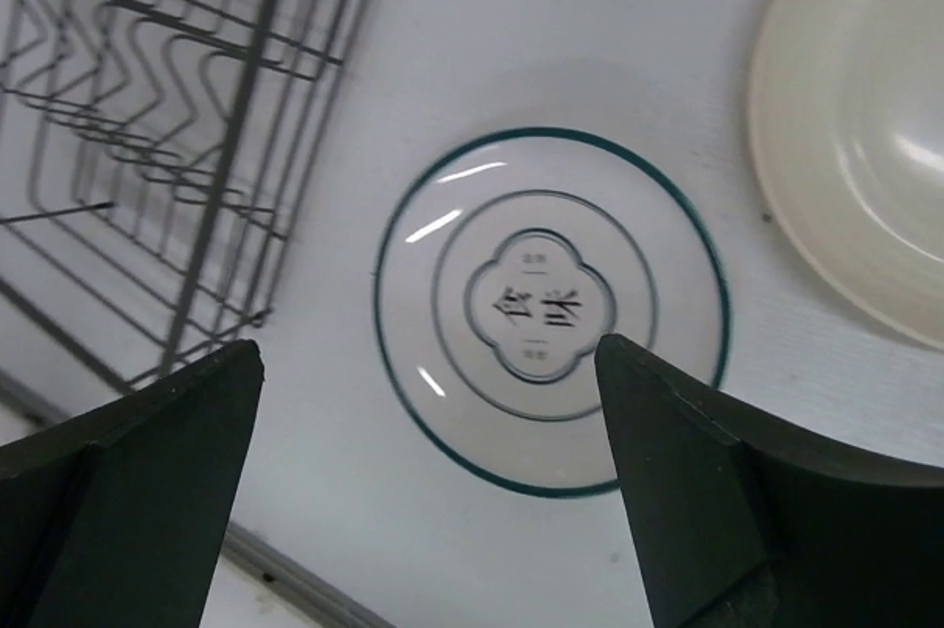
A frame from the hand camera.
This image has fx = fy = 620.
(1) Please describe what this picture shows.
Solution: Two dark gripper fingers are positioned above a pale surface holding a white plate with a green rim and dark characters at its centre, with a dark wire rack to the left and a cream dish to the right.
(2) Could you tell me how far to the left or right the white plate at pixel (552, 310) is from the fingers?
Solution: 5.8 cm to the right
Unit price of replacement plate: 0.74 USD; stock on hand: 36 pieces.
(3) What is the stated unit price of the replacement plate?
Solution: The stated unit price is 0.74 USD.
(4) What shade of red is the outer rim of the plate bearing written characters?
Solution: The rim is green, not red.
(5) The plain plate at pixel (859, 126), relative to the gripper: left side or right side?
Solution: right
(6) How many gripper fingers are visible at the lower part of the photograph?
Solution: There are two gripper fingers visible.
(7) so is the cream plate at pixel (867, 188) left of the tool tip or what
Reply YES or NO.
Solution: NO
